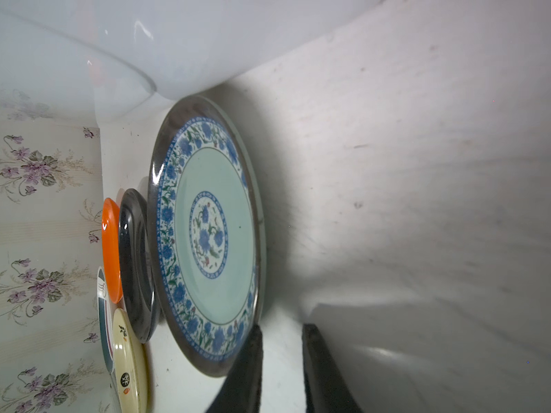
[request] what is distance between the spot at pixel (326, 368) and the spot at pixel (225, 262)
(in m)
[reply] Looks like 0.081 meters.
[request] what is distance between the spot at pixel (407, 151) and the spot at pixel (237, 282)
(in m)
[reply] Looks like 0.101 meters.
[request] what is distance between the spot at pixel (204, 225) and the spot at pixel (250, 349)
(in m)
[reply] Looks like 0.086 meters.
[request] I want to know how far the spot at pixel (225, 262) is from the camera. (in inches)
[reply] Estimated at 5.3 inches.
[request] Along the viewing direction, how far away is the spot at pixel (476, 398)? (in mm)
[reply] Roughly 60 millimeters from the viewpoint.
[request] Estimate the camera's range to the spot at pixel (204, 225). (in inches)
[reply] Roughly 6.0 inches from the viewpoint.
